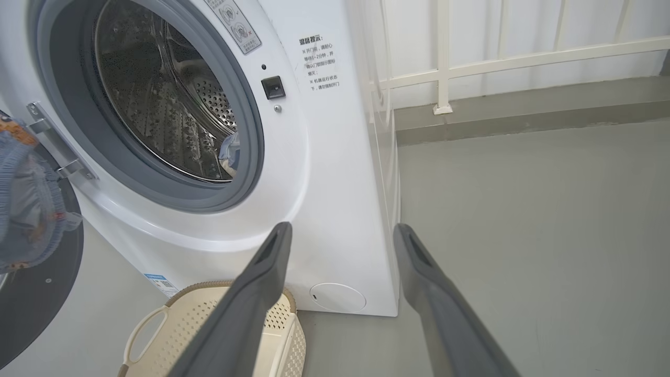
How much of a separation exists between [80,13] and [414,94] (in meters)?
1.002

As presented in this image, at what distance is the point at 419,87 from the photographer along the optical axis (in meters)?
1.021

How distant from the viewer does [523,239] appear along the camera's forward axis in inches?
22.32

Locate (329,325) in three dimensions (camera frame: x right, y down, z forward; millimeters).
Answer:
(-13, 279, 519)

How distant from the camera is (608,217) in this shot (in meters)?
0.553

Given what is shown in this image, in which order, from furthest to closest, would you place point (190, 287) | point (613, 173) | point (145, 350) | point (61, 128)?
point (613, 173)
point (190, 287)
point (145, 350)
point (61, 128)

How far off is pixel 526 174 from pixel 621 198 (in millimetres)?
209

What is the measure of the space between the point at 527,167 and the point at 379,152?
670mm

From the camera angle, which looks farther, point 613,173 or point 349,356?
point 613,173

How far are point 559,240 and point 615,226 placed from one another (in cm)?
12.9

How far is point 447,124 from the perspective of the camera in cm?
92.3

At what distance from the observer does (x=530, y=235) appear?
1.872 ft

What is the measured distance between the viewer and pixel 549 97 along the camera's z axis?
2.987 ft

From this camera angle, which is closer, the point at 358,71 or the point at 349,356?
the point at 358,71

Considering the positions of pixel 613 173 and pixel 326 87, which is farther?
pixel 613 173

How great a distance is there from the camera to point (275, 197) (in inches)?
14.64

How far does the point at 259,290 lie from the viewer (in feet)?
0.224

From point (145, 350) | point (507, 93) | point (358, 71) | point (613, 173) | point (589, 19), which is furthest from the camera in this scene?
point (507, 93)

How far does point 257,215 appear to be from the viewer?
40.4 cm

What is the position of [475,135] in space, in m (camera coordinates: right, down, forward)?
(0.508, -0.197, 0.924)

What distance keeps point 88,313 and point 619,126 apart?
68.25 inches

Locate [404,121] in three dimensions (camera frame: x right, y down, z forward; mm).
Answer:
(274, -269, 1008)

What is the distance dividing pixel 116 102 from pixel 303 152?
377 mm
